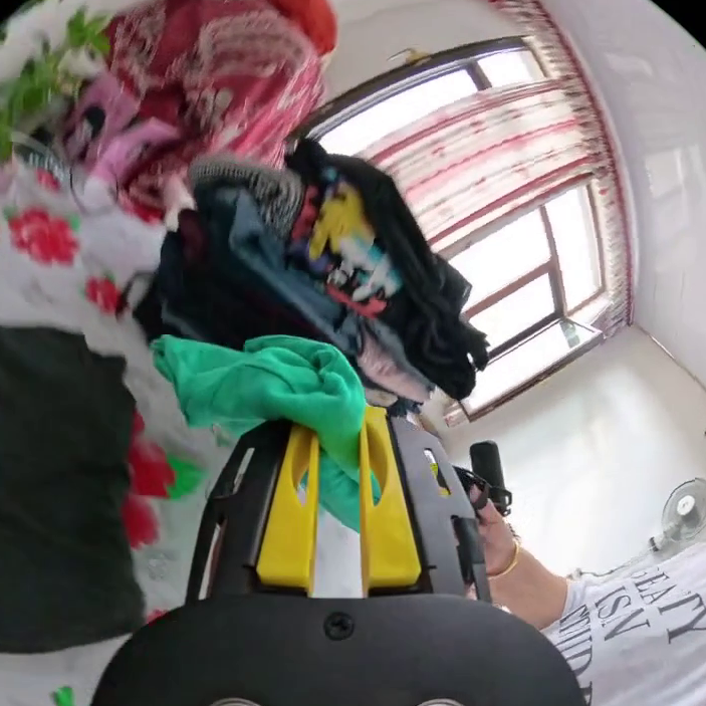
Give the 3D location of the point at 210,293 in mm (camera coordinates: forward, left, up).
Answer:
(418, 224, 101)

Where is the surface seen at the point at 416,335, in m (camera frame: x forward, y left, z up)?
(0.624, -0.140, 0.041)

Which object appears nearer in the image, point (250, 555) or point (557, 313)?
point (250, 555)

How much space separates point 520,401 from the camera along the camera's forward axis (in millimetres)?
2767

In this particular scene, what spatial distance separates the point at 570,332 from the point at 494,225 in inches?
67.28

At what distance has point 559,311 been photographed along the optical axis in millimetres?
2706

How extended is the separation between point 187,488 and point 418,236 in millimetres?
548

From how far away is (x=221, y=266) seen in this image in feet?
1.297

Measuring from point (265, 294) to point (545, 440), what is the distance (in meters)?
3.030

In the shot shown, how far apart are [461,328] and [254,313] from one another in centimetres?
51.7

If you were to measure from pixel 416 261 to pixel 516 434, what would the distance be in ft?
9.276

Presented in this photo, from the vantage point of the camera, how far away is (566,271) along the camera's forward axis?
7.928 feet

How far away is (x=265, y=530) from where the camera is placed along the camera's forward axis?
0.203ft

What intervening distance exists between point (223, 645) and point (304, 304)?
49.9 cm

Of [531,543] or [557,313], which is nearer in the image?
[531,543]

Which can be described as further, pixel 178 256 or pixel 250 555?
pixel 178 256

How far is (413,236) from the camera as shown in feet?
1.549

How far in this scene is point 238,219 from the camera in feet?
1.244

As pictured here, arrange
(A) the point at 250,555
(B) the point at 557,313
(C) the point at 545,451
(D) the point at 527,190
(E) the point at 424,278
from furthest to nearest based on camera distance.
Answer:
(B) the point at 557,313 → (C) the point at 545,451 → (D) the point at 527,190 → (E) the point at 424,278 → (A) the point at 250,555

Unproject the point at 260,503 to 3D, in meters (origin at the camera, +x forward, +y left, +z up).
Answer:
(0.069, 0.026, -0.041)

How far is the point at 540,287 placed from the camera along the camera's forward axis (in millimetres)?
2560

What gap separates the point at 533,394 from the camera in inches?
107.31

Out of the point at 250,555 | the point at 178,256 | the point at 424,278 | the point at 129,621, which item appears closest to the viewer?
the point at 250,555
